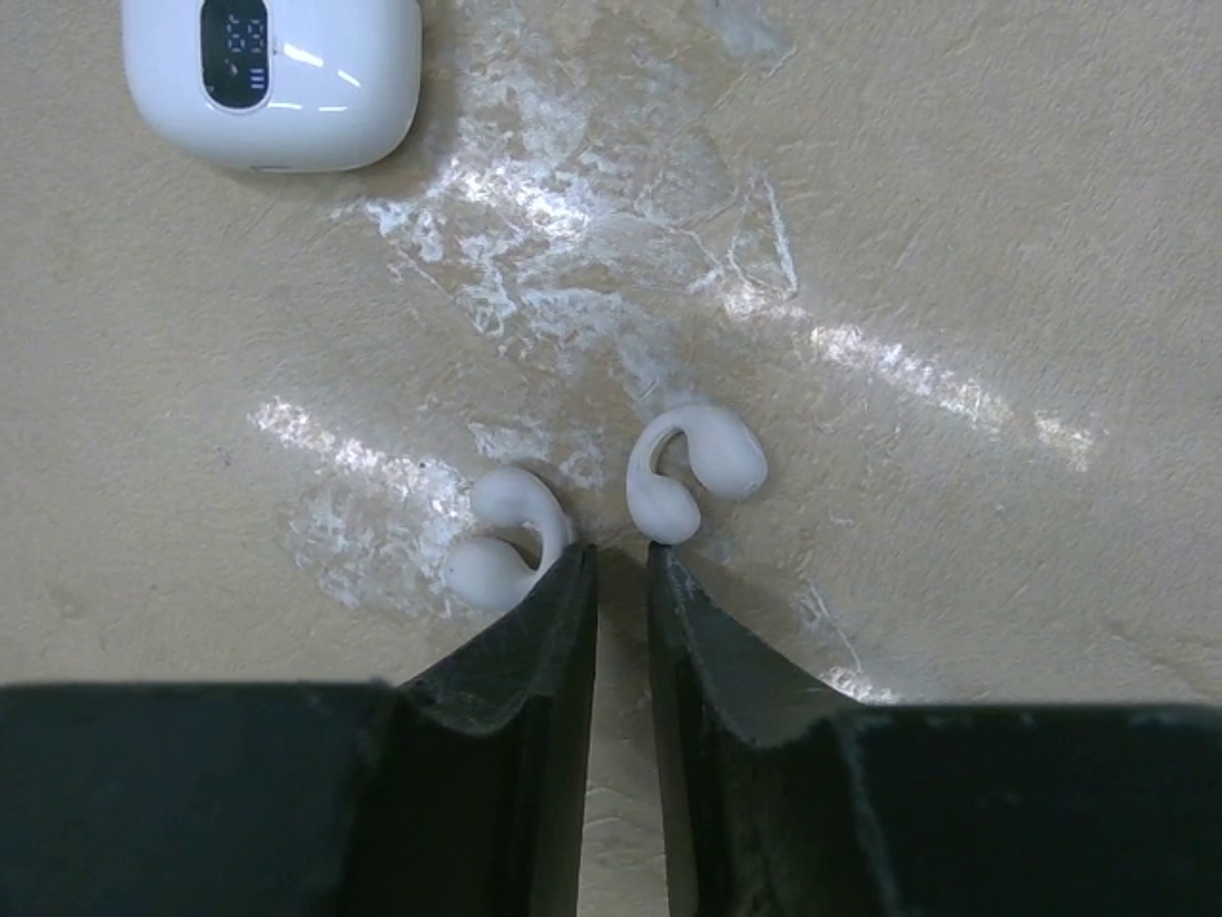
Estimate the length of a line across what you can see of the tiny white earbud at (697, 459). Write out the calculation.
Real size ≈ 2.7 cm
Opposite edges: (631, 509), (745, 425)
Size in pixels = √((745 − 631)² + (509 − 425)²) = 142 px
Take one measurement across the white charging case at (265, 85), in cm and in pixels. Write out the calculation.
Real size ≈ 5.1 cm
Opposite edges: (128, 85), (419, 85)
Size in pixels = 419 − 128 = 291 px
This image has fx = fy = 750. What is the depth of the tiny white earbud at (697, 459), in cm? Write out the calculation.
Depth = focal length × real size ÷ size in pixels = 750 × 2.7 ÷ 142 = 14.3 cm
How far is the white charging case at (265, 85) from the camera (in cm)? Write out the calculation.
Depth = focal length × real size ÷ size in pixels = 750 × 5.1 ÷ 291 = 13.1 cm
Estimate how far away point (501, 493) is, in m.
0.151
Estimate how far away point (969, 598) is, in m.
0.146
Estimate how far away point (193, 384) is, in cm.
16.0
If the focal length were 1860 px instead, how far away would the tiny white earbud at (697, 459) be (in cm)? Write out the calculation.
Depth = focal length × real size ÷ size in pixels = 1860 × 2.7 ÷ 142 = 35.4 cm
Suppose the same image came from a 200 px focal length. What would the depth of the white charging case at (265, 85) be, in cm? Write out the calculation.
Depth = focal length × real size ÷ size in pixels = 200 × 5.1 ÷ 291 = 3.5 cm
